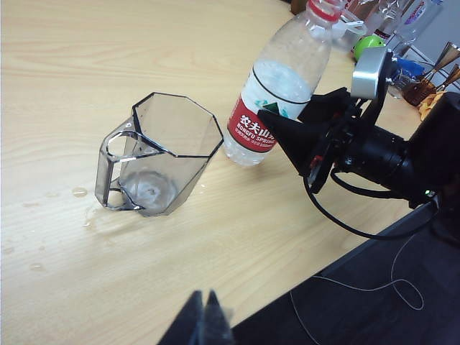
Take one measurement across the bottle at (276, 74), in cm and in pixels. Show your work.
Real span ≈ 7.3 cm
Opposite edges: (253, 63), (312, 93)
Span in the image = sqrt((312 - 253)^2 + (93 - 63)^2) = 66 px
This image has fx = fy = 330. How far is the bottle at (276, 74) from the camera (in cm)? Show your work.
Depth = focal length * real span / span in the image = 330 * 7.3 / 66 = 36.5 cm
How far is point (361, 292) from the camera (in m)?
1.439
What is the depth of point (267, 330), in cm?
114.2
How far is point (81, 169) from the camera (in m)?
0.334
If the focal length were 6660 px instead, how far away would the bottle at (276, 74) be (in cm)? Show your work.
Depth = focal length * real span / span in the image = 6660 * 7.3 / 66 = 736.6 cm
